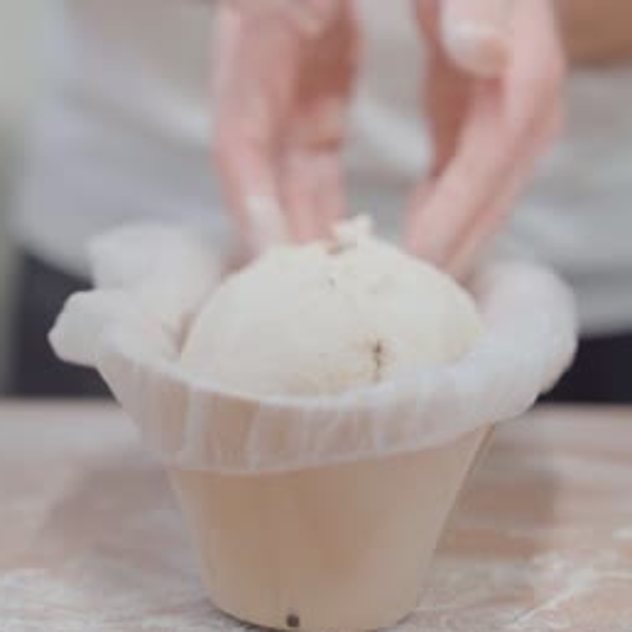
whats closer to the camera point (140, 265) or point (525, 241) -> point (140, 265)
For this photo, is the white cloth liner at (300, 427) or point (317, 118) closer to the camera? -> white cloth liner at (300, 427)
what depth is the round dough ball at
(in mm) Just the number. -> 896
How far off is point (393, 30) from whoever took this picture in mm? Just the number. -> 1241
Give an estimate of the distance between point (140, 265) and the round dough ball at (329, 319). (in mm) Just the number. -> 128
From point (393, 30), how far is the white cloth liner at (300, 427) in mm? Just the number. -> 461
